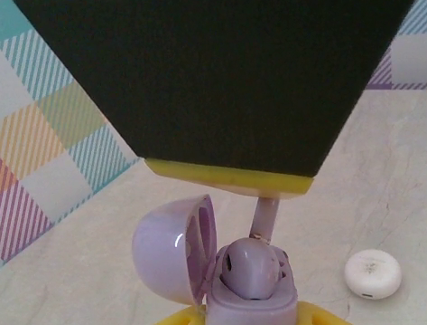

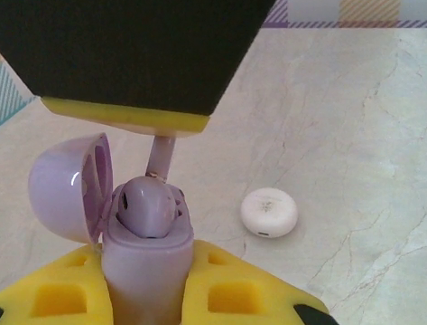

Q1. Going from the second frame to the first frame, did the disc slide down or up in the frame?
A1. Down

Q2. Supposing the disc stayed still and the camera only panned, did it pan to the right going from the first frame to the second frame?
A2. Yes

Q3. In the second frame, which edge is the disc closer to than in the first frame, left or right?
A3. Left

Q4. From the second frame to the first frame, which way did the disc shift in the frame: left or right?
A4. Right

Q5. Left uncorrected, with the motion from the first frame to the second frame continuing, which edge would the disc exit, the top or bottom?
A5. Top

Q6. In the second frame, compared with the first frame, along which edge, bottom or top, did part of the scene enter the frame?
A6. Bottom

